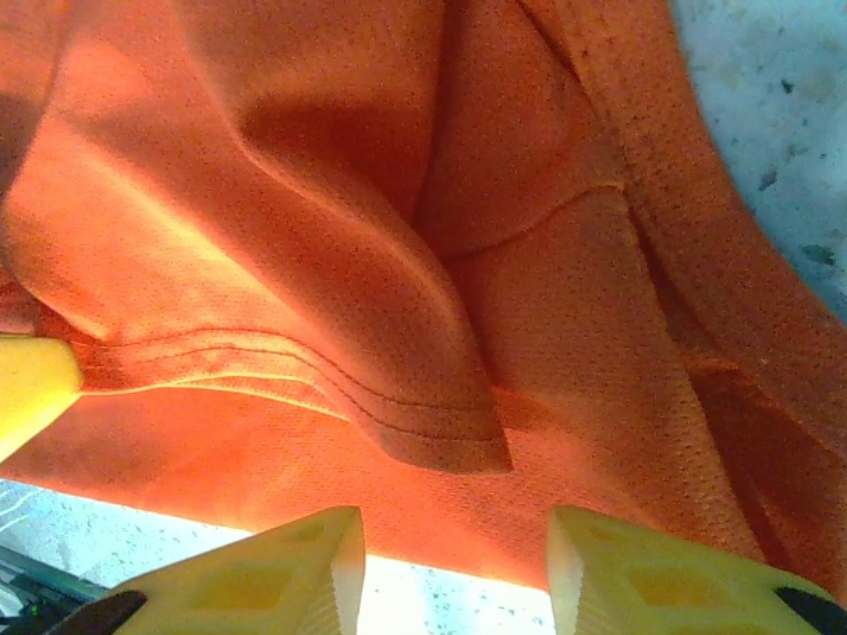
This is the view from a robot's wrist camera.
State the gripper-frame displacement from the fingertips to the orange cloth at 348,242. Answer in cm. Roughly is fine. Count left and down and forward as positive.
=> (+2, -4, +3)
